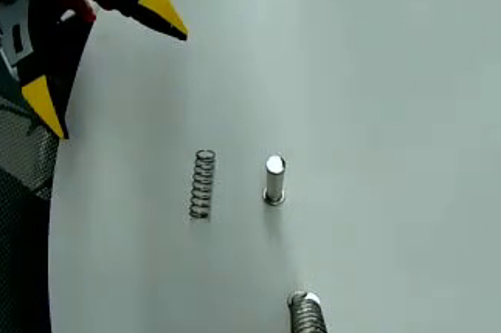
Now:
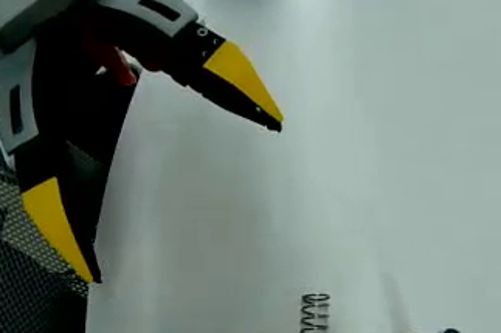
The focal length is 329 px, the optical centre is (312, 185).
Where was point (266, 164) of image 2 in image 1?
[184, 72]
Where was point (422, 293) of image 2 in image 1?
[290, 157]
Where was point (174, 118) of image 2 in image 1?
[121, 46]
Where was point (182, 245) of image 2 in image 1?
[122, 130]
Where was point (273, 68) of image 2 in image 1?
[197, 5]
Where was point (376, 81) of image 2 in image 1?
[276, 11]
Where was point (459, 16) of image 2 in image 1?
out of view
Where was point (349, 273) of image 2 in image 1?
[236, 142]
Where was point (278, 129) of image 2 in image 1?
[185, 39]
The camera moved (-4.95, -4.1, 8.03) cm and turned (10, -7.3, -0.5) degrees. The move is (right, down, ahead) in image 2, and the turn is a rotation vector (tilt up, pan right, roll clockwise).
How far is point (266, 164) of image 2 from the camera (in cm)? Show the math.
Match in image 1: (184, 72)
Lens distortion: too large to triangulate
Depth by eye: about 22.2 cm
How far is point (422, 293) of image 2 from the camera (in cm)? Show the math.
Match in image 1: (290, 157)
Lens distortion: too large to triangulate
Depth by eye: about 17.9 cm
